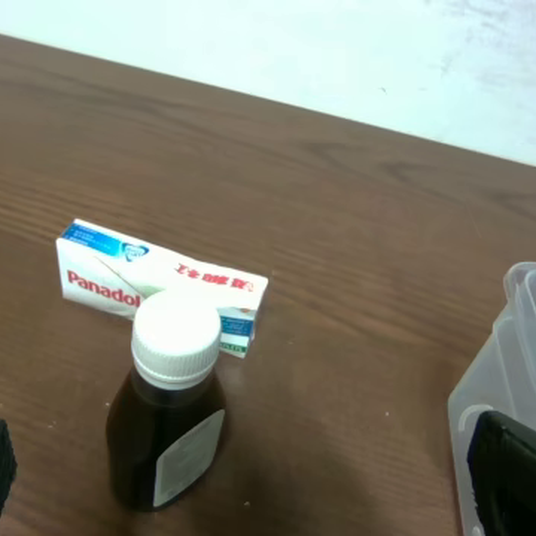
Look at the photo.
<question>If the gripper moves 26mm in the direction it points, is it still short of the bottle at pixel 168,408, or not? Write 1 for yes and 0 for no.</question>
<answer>1</answer>
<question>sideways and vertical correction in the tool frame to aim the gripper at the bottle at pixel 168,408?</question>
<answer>left 21mm; down 47mm</answer>
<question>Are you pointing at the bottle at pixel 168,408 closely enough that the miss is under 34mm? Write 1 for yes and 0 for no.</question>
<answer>0</answer>
